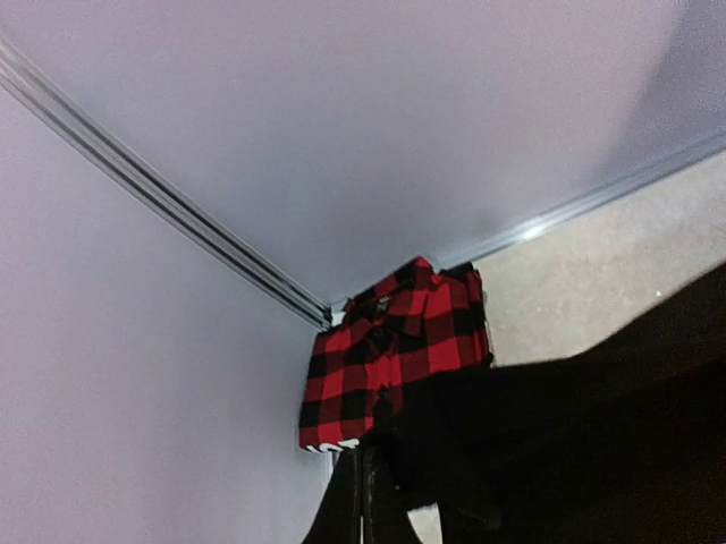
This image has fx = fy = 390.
What's the range from the camera to the spot at (178, 253)?
18.6 inches from the camera.
How far does the spot at (48, 357) sit from the spot at (631, 307)?
~24.7 inches
Tell me the distance from the camera to the spot at (225, 490).
I'd estimate 14.8 inches.
Give the depth of the spot at (132, 246) relative to the camera.
Estimated at 16.0 inches.
i need the depth for the spot at (631, 307)
It's about 15.2 inches away.
Figure out whether the spot at (48, 357) or the spot at (430, 370) is nearer the camera.
The spot at (48, 357) is nearer.
how far apart the spot at (132, 246) and the spot at (178, 253)
About 2.9 inches apart.
Give me the depth of the spot at (187, 288).
About 18.3 inches from the camera.
